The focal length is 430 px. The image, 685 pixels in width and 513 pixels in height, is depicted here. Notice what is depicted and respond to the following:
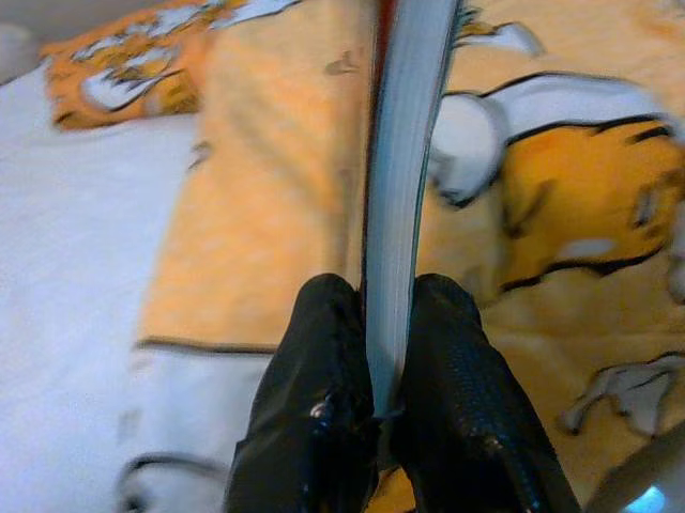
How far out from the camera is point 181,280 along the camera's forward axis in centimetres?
31.8

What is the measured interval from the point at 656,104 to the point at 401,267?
34.4 centimetres

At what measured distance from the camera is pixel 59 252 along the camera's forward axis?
17.45 inches

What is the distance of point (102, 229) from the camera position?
17.78 inches

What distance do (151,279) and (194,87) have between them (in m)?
0.33

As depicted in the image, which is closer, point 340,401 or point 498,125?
point 340,401

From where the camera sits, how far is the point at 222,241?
12.78 inches

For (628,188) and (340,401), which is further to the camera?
(628,188)

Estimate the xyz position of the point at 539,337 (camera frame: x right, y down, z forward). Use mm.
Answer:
(147, 63, 323)

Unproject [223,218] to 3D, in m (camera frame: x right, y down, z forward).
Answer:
(-0.092, -0.027, 0.336)

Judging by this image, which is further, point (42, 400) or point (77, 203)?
point (77, 203)

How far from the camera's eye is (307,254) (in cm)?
30.3

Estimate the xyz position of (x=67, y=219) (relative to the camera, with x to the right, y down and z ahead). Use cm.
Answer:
(-30.9, -3.8, 48.9)

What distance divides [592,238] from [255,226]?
0.803 ft

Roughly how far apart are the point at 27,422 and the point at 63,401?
2.6 centimetres

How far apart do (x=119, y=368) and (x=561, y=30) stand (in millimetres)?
513

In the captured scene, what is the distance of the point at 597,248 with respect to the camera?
312 mm

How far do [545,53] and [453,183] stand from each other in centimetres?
21.2

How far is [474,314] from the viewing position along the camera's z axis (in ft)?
0.24

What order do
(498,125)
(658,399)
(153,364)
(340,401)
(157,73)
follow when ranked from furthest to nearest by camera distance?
(157,73)
(658,399)
(498,125)
(153,364)
(340,401)

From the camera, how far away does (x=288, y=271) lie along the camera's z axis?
0.30 meters

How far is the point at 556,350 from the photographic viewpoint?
334 millimetres

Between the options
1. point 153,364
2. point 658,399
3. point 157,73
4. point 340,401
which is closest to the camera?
point 340,401
